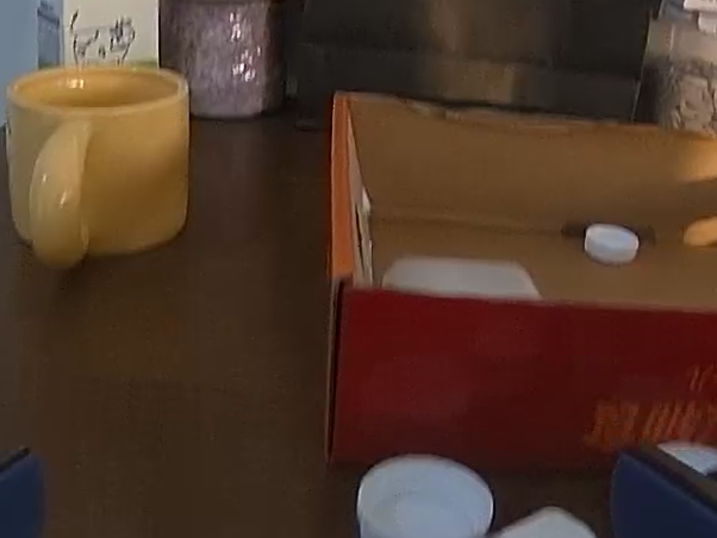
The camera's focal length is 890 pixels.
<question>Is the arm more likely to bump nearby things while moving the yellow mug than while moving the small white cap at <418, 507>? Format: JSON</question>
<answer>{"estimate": "yes"}</answer>
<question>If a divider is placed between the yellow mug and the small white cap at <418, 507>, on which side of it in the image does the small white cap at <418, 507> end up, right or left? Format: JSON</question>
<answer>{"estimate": "right"}</answer>
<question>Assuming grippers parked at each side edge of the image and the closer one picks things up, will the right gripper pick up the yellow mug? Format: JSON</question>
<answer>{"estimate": "no"}</answer>
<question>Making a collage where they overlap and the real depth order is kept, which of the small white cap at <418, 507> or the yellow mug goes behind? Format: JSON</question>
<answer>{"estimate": "the yellow mug"}</answer>
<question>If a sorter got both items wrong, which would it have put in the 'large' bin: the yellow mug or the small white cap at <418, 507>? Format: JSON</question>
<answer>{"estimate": "the small white cap"}</answer>
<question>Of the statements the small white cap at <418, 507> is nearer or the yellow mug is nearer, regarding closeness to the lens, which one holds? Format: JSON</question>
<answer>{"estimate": "the small white cap is nearer"}</answer>
